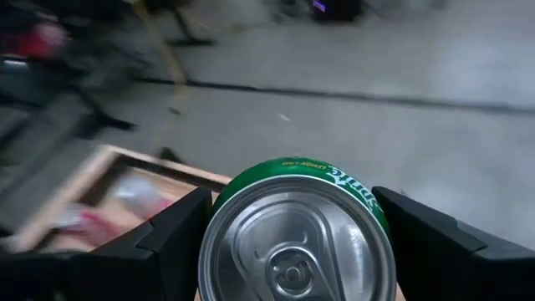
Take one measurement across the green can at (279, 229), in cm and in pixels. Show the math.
Actual size: about 5.3 cm
Endpoints: (206, 229), (389, 229)
Apparent size = 389 - 206 = 183 px
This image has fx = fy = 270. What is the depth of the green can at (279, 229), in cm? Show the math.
Depth = focal length * actual size / apparent size = 270 * 5.3 / 183 = 7.8 cm
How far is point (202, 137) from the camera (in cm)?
209.6
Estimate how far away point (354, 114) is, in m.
1.834
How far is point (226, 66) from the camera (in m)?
2.693
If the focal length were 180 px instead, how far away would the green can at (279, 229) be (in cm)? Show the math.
Depth = focal length * actual size / apparent size = 180 * 5.3 / 183 = 5.2 cm
